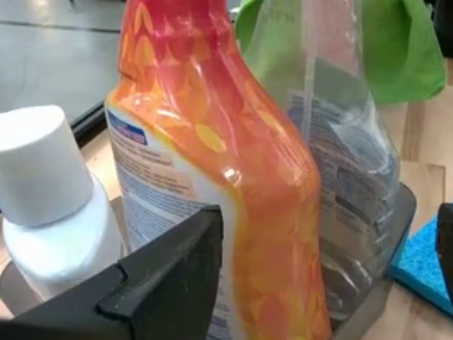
### Self-check: in my camera frame, up or down to aim at the pink-trigger spray bottle at 304,55?
Up.

### sideways + vertical offset from gripper axis to the white bottle at 65,244
A rough figure will do.
8 centimetres to the left, then 2 centimetres down.

### Is the orange-and-white spray bottle at 210,149 less than 6 centimetres away from the gripper tips or not? Write 1 for yes and 0 for no.
0

### Along the approach axis only, how far from the fingertips to the white bottle at 65,244? A rough figure will do.
2 centimetres.

### Tell me the distance from the viewpoint to the pink-trigger spray bottle at 304,55. A rough figure will do.
22 centimetres.

